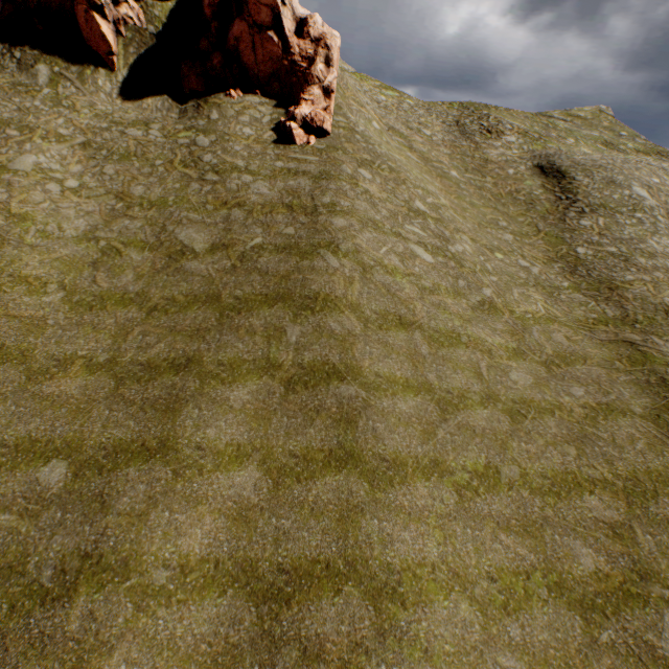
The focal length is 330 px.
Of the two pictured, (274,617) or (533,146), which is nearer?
(274,617)

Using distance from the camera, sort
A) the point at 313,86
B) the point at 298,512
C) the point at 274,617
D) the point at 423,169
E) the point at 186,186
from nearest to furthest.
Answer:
the point at 274,617 < the point at 298,512 < the point at 186,186 < the point at 313,86 < the point at 423,169

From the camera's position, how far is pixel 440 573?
9.42 meters

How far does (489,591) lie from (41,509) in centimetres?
1292

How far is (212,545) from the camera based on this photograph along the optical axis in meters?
9.31

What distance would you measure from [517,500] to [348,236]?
43.0ft

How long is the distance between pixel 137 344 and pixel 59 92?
1858cm

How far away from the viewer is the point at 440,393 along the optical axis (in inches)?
530

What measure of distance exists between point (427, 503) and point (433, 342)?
270 inches

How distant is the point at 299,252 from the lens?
1581 cm

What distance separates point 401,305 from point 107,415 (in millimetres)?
12351

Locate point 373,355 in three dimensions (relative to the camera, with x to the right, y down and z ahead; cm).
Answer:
(158, 87, 1352)

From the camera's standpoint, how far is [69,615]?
811 cm

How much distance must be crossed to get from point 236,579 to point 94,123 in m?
24.5

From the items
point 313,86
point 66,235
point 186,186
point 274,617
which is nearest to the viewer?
point 274,617

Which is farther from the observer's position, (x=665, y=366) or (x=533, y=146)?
(x=533, y=146)

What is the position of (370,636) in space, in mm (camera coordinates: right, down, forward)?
(897, 7501, 8320)

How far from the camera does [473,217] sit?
24609 mm

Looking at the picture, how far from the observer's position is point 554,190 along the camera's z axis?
94.7 feet

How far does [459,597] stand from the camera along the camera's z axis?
30.1 ft

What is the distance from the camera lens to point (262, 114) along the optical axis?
22.7 metres

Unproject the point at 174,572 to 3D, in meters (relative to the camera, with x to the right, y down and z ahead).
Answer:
(-4.22, 6.25, 8.79)

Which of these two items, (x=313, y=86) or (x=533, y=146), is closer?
(x=313, y=86)
